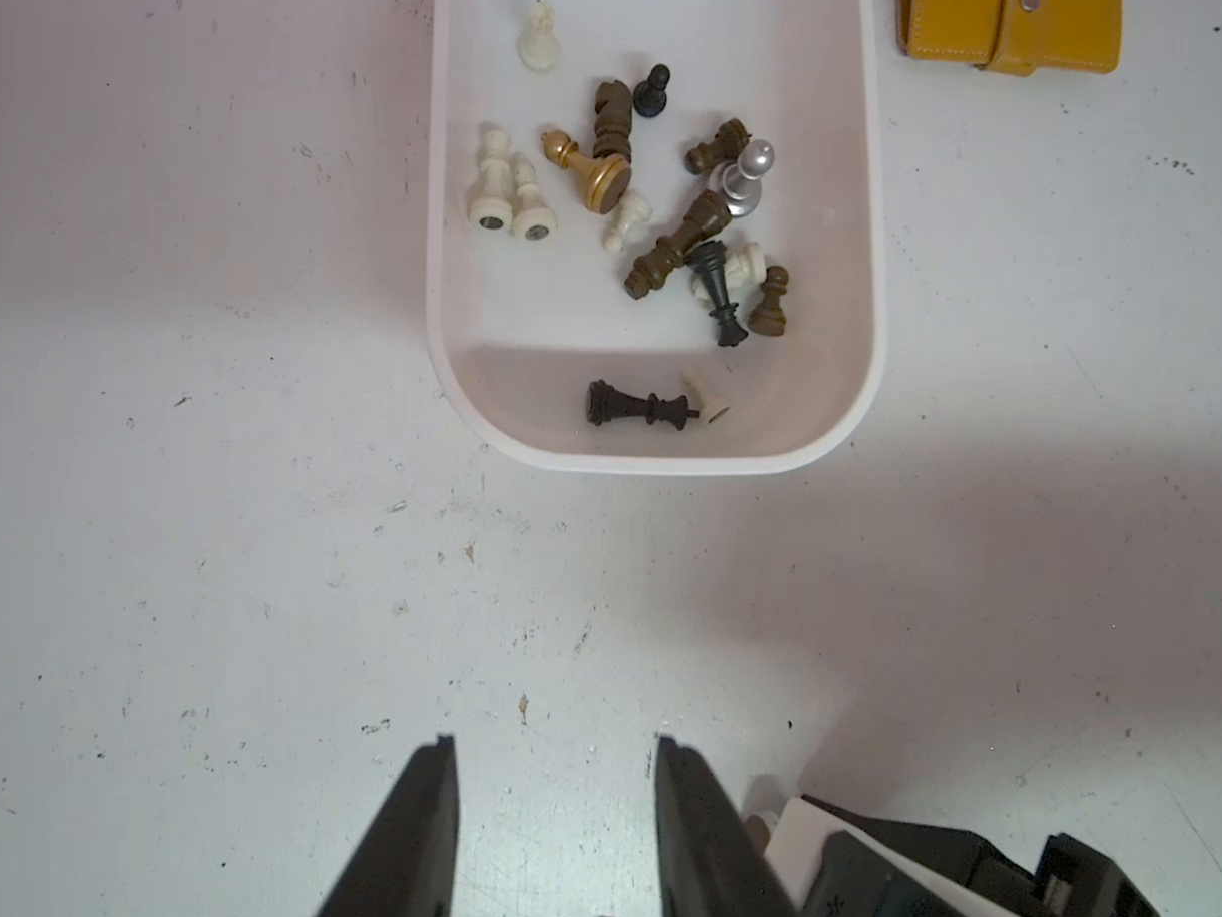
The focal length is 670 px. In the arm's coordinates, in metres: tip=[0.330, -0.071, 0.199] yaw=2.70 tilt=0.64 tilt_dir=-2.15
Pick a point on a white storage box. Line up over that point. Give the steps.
White storage box: pixel (862, 125)
Going straight down, the gripper lands at: (504, 612)
Offset right in the image ≈ 0.134 m
Offset up in the image ≈ 0.174 m
Image right, in the arm's axes = (cos(yaw), sin(yaw)) = (cos(2.70), sin(2.70)) = (-0.904, 0.427)
Image up, in the arm's axes = (-sin(yaw), cos(yaw)) = (-0.427, -0.904)
Move = offset right × image right + offset up × image up = 0.134 × (-0.904, 0.427) + 0.174 × (-0.427, -0.904) = (-0.195, -0.100) m
Target = tip + move = (0.330, -0.071) + (-0.195, -0.100) = (0.135, -0.171) m
Length of the move = √((-0.195)² + (-0.100)²) = 0.219 m
Lined up before the move (within 0.02 m)? 0.219 ≥ 0.02, so no
